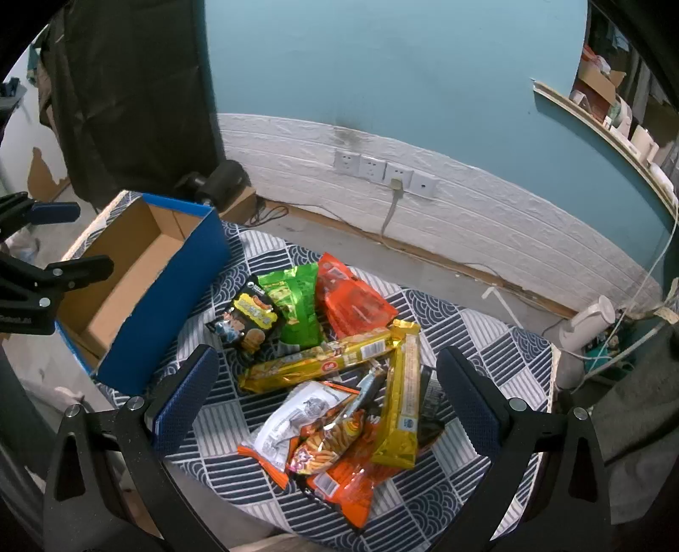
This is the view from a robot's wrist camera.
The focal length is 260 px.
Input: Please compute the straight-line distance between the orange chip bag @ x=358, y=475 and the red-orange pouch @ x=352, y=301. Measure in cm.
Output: 24.2 centimeters
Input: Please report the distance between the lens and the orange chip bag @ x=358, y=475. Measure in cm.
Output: 21.1 centimeters
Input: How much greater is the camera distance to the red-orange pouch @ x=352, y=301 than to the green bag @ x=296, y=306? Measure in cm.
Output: 5.9 centimeters
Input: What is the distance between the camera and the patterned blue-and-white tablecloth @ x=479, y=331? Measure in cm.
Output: 37.6 centimeters
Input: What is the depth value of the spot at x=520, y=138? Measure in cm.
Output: 48.6 centimeters
